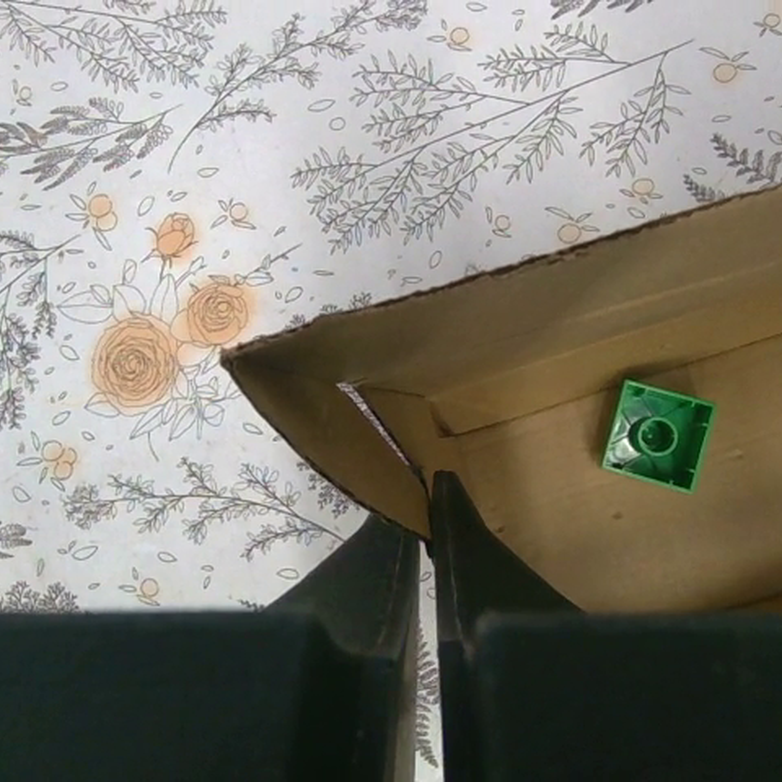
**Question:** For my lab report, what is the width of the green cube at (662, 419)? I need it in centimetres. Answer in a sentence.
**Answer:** Measured across, the green cube at (662, 419) comes to 3.2 cm.

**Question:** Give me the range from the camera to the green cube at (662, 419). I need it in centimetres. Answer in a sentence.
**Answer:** In this image, the depth of the green cube at (662, 419) is roughly 24.2 cm.

